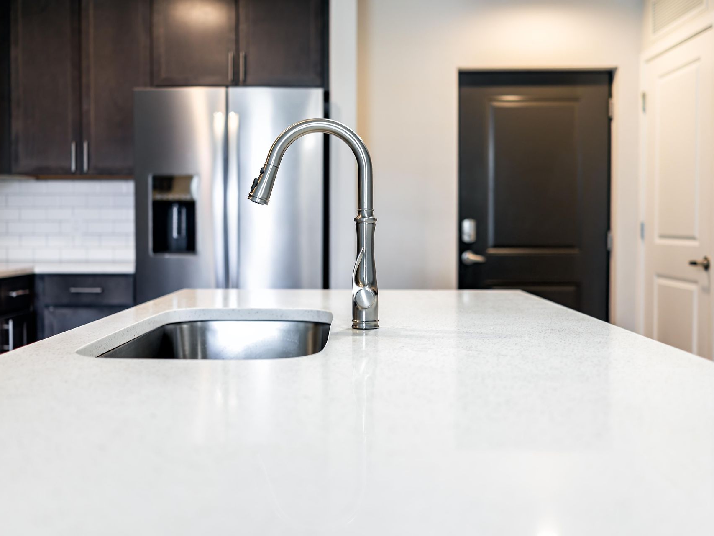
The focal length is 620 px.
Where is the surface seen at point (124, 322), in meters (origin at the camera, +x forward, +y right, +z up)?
(1.22, -0.46, -0.11)

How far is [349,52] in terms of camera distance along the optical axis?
3.15 metres

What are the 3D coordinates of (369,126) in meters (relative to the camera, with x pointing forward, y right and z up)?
(3.44, 0.07, 0.79)

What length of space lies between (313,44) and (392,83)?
1.67ft

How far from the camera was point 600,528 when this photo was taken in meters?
0.42

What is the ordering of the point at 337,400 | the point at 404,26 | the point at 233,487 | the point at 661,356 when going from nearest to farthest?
the point at 233,487
the point at 337,400
the point at 661,356
the point at 404,26

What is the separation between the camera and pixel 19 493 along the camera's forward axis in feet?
1.44

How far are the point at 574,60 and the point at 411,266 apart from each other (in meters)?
1.44

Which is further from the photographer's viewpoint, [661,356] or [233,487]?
[661,356]

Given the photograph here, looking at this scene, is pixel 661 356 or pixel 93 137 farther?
pixel 93 137

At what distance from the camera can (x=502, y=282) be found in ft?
11.5

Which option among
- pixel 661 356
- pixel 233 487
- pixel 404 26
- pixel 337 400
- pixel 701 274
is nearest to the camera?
pixel 233 487

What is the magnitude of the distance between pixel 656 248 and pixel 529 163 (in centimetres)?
79

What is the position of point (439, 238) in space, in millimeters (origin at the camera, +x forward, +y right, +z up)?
(3453, 460, 162)

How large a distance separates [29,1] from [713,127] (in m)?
3.39

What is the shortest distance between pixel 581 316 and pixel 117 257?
9.69 feet

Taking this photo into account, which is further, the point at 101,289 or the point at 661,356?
the point at 101,289

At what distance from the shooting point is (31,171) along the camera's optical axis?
3.28 meters

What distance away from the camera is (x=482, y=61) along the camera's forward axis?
3414 millimetres

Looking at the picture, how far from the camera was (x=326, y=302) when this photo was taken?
1546 mm

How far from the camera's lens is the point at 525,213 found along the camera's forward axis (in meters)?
3.49

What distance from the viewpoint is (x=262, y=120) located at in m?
2.96

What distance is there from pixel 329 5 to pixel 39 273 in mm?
1996
